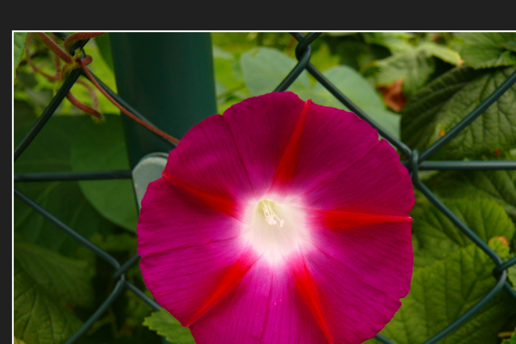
how far away is the reddish vine stem at (124, 109) from the camera in this shot
I need it in cm.

16.5 cm

What depth does the camera see the vertical metal pole at (175, 109) at (cm)?

17.0 cm

